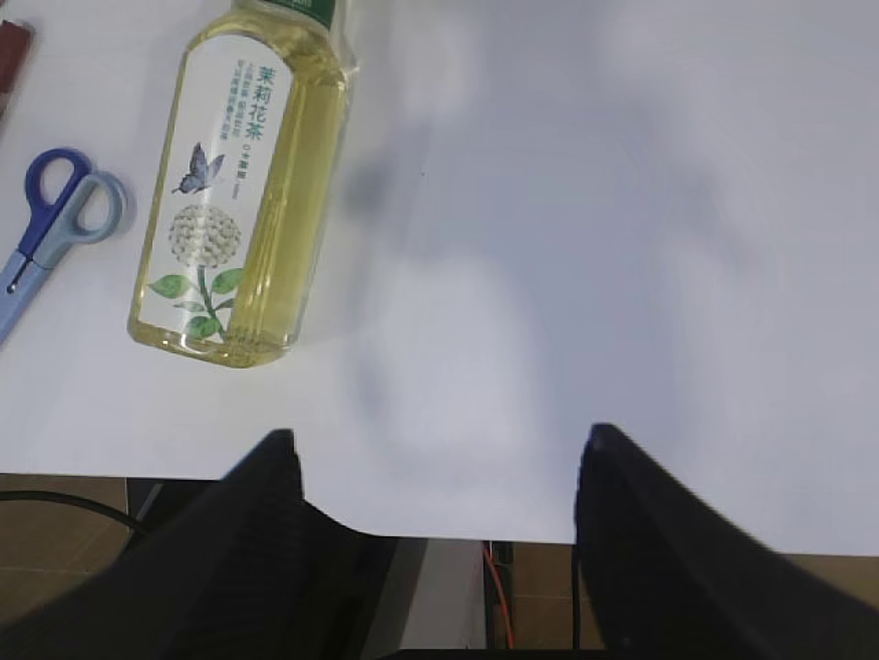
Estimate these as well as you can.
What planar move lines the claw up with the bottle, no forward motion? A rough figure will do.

7 cm to the left and 0 cm up should do it.

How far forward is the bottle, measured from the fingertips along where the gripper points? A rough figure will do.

The bottle is 16 cm ahead.

